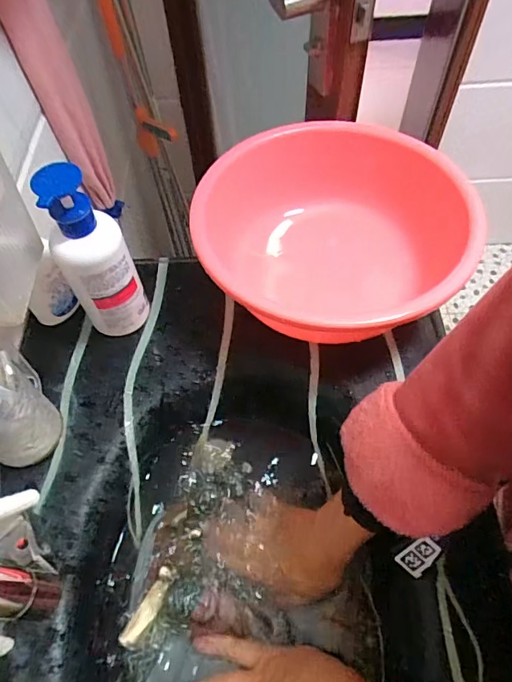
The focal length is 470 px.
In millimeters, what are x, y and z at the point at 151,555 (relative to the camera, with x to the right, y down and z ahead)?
(-106, 216, 469)

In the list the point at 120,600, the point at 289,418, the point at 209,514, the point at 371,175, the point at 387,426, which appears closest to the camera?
the point at 387,426

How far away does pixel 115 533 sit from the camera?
0.469 meters

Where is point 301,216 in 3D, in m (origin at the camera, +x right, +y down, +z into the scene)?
(0.062, -0.170, 0.635)

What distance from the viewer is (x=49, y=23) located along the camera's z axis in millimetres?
575

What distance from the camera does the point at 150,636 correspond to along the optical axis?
0.439 metres

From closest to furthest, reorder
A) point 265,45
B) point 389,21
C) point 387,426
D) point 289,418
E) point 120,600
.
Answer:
point 387,426, point 120,600, point 289,418, point 265,45, point 389,21

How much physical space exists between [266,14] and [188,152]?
63.3 cm

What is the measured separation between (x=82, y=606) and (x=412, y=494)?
31.7 centimetres

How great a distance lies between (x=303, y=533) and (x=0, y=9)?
663 millimetres

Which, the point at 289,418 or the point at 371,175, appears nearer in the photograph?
the point at 289,418

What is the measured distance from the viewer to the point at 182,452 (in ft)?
1.714

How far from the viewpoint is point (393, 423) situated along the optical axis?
33.7 centimetres

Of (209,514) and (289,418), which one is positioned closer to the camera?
(209,514)

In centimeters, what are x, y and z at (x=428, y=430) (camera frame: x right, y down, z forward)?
(11.8, 6.1, 31.9)

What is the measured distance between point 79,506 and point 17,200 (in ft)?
0.964

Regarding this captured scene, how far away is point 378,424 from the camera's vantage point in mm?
343

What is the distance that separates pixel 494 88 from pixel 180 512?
4.023 feet

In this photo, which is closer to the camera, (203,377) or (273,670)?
(273,670)

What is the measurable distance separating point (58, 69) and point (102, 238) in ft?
1.016

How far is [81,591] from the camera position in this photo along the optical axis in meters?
0.432

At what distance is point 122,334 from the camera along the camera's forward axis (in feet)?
1.826

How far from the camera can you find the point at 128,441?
1.660 ft
